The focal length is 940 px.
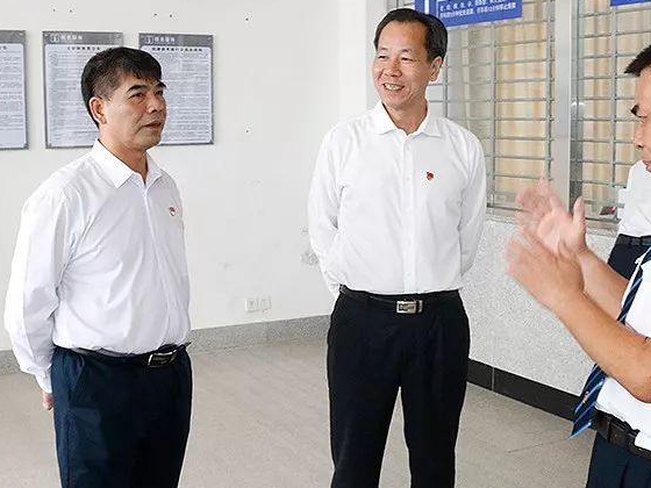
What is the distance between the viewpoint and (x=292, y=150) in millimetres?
6583

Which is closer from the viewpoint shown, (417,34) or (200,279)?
(417,34)

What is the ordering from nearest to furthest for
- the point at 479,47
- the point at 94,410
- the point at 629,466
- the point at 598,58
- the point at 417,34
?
the point at 629,466
the point at 94,410
the point at 417,34
the point at 598,58
the point at 479,47

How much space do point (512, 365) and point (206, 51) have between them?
2814mm

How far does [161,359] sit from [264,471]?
6.08ft

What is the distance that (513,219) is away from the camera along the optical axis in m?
5.25

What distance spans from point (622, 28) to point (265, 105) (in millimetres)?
2361

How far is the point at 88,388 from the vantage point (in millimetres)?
2415

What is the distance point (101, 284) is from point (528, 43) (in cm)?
368

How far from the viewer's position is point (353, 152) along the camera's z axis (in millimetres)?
3089

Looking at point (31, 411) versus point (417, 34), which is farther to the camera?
point (31, 411)

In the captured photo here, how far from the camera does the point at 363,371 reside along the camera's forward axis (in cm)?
293

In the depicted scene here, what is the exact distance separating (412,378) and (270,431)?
1990 millimetres

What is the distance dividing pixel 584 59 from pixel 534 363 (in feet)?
5.34

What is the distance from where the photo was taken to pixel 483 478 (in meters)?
4.15

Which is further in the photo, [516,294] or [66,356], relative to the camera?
[516,294]

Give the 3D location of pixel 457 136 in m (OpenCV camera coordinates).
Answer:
(0.43, -0.35, 3.13)

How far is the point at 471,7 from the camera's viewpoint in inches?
223

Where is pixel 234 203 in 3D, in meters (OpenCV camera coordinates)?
(-0.62, -0.27, 6.39)

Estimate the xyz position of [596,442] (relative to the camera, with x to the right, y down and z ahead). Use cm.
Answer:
(58, 43, 205)

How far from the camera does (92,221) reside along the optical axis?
2446mm

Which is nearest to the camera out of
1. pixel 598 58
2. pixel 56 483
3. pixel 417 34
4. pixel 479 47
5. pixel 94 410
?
pixel 94 410

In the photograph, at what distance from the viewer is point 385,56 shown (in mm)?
2960
